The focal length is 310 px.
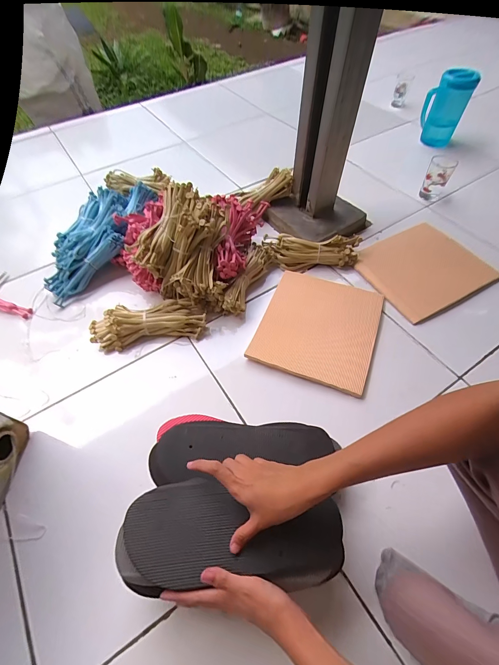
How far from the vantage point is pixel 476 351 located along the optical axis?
62.8 centimetres

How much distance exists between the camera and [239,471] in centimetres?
38.0

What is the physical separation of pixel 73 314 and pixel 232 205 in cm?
44.1

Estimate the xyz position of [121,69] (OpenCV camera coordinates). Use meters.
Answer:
(-0.763, -1.565, 1.839)

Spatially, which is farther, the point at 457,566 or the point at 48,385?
the point at 48,385

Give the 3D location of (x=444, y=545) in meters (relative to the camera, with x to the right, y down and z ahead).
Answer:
(0.291, 0.316, 0.460)

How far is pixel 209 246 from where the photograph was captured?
0.653 metres

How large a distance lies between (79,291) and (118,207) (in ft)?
0.737

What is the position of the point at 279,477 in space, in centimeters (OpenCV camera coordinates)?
(3.4, 16.4, 35.0)

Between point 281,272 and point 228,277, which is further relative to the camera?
point 281,272

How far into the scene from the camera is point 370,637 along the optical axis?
405 millimetres

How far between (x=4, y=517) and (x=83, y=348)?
31.0 centimetres

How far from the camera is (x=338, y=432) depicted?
571 millimetres

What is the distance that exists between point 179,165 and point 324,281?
2.517 feet

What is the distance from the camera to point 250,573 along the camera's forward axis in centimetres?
34.8

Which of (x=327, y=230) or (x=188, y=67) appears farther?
(x=188, y=67)

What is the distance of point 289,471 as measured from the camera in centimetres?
35.4

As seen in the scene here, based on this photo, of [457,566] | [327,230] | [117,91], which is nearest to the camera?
[457,566]

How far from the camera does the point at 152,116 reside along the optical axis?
4.107 feet

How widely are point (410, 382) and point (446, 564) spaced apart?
0.924 feet

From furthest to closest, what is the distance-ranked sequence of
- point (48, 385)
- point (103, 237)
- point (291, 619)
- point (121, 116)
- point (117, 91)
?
point (117, 91) → point (121, 116) → point (103, 237) → point (48, 385) → point (291, 619)

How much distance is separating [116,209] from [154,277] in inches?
8.98

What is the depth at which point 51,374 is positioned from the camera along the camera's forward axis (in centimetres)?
62.7
